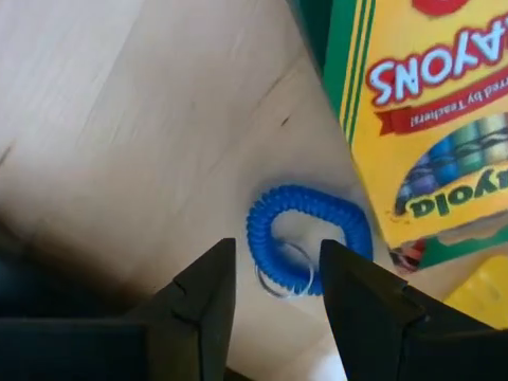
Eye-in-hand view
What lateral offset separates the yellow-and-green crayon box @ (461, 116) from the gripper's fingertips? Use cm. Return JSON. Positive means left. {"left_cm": -5.6}
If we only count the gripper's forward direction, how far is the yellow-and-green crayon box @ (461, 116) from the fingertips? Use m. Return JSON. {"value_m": 0.008}
